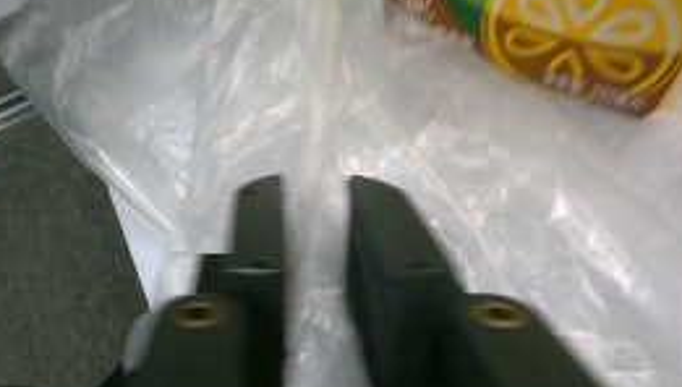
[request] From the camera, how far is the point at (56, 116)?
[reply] About 13.2 centimeters.
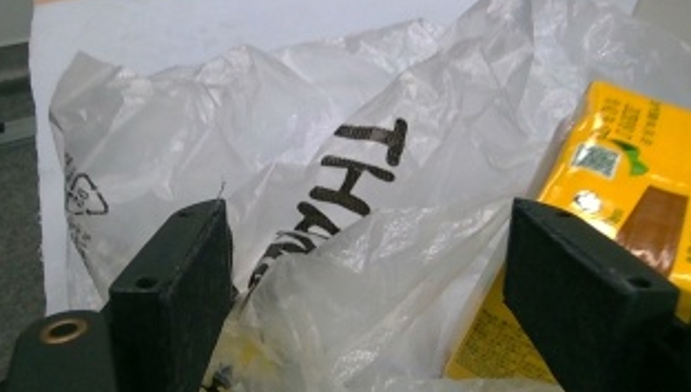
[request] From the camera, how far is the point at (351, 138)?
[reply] About 17.3 centimeters.
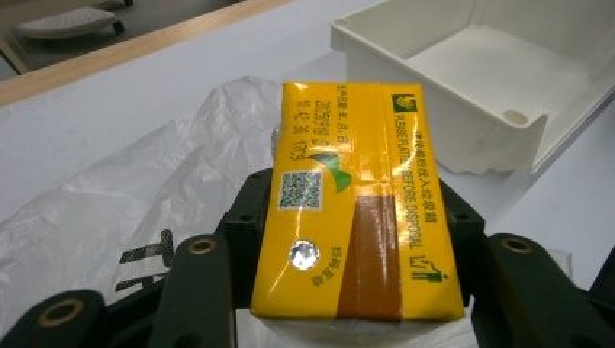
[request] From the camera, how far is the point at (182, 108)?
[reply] About 33.6 centimeters.
